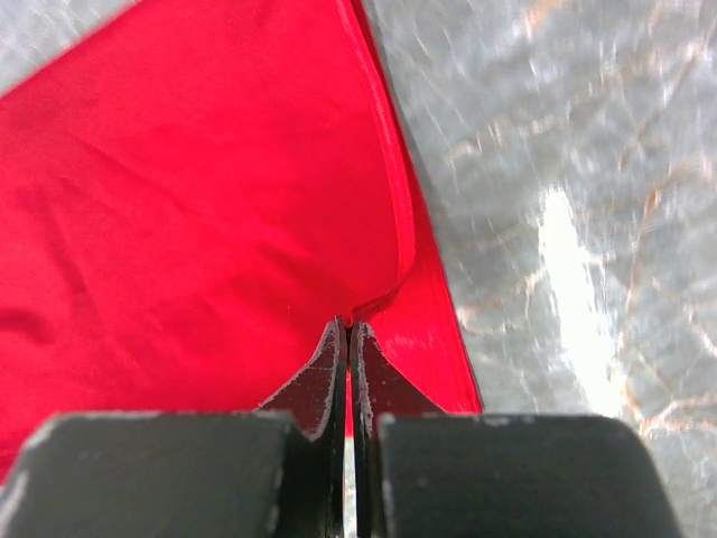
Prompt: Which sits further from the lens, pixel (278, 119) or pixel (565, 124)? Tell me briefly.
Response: I think pixel (278, 119).

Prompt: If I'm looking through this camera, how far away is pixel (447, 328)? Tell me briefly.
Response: Around 20.3 centimetres.

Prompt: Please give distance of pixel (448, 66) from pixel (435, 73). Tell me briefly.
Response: That's roughly 0.6 centimetres.

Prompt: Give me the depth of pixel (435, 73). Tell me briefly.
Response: Close to 18.4 centimetres.

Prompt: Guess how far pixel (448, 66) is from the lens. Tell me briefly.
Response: Depth: 18.1 centimetres.

